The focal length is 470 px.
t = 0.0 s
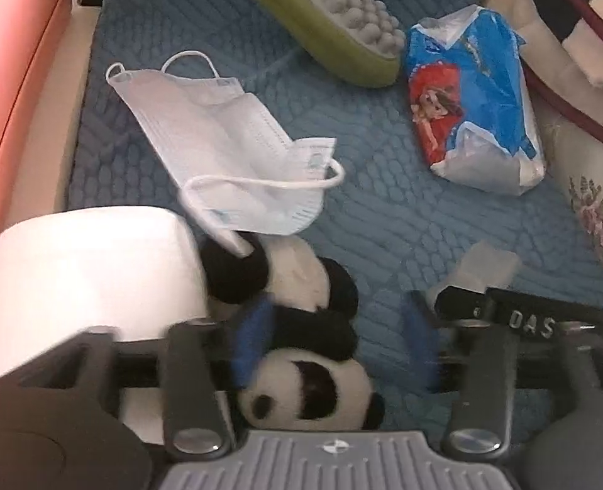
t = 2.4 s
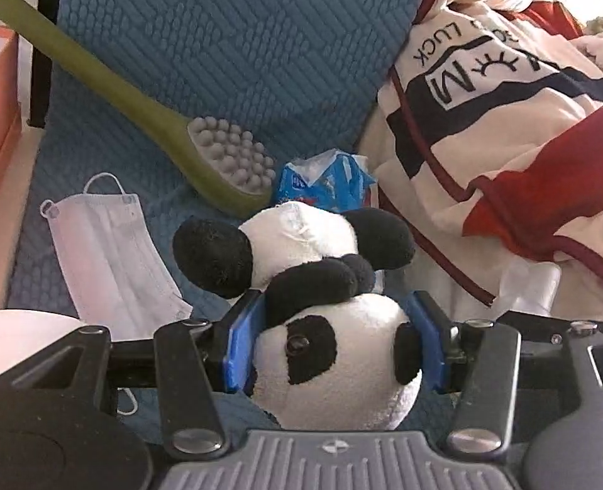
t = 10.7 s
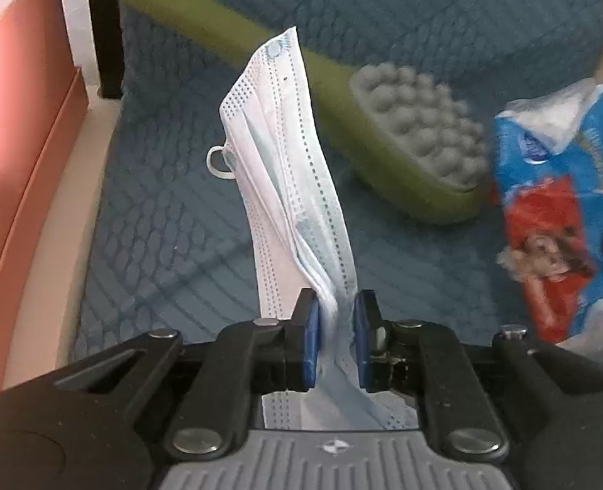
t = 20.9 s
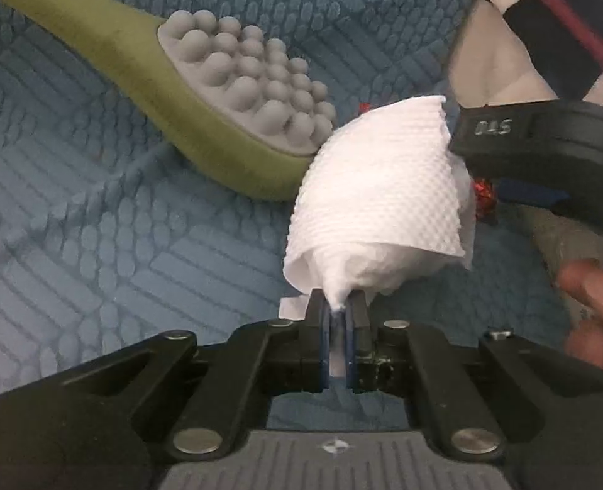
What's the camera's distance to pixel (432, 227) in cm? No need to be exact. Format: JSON {"result_cm": 15}
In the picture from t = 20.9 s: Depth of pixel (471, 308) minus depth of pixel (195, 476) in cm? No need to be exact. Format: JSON {"result_cm": 18}
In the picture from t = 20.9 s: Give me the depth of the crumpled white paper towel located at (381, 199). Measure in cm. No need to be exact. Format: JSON {"result_cm": 15}
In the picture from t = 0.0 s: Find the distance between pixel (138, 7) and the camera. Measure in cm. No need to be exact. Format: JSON {"result_cm": 33}
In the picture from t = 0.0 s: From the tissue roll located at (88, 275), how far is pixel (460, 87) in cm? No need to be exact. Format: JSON {"result_cm": 29}
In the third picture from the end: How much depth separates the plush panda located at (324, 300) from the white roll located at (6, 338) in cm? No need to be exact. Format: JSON {"result_cm": 8}
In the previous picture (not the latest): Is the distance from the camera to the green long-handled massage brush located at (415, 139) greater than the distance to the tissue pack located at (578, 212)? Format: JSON {"result": true}
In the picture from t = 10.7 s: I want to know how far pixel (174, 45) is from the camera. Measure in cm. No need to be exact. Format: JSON {"result_cm": 28}
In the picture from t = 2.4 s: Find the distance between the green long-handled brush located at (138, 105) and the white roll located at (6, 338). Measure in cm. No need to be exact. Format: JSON {"result_cm": 25}
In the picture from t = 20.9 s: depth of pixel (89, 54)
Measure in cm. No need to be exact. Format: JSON {"result_cm": 18}
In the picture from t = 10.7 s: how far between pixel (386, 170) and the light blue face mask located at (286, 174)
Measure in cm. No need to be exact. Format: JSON {"result_cm": 10}
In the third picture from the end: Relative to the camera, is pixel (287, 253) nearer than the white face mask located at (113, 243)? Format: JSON {"result": true}
